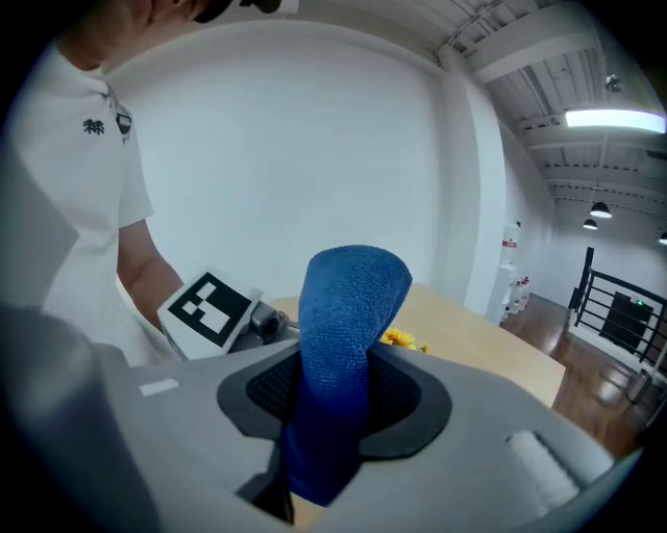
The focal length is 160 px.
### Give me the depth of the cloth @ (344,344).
Around 3.0 in.

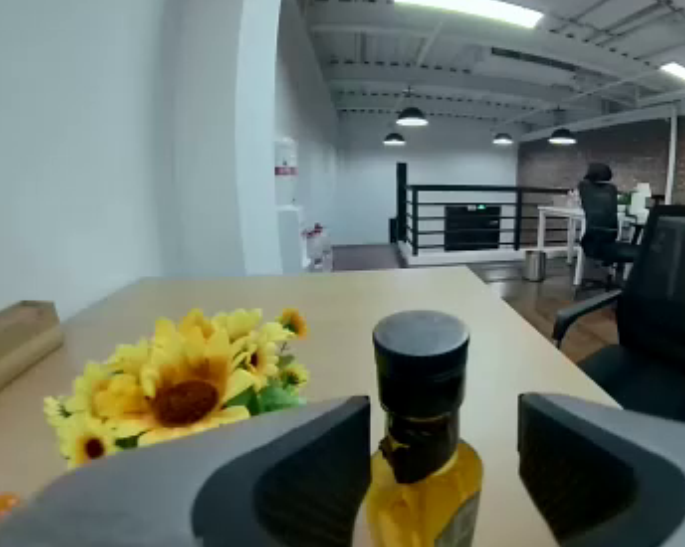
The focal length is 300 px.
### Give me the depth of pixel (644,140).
Around 119.0 in.

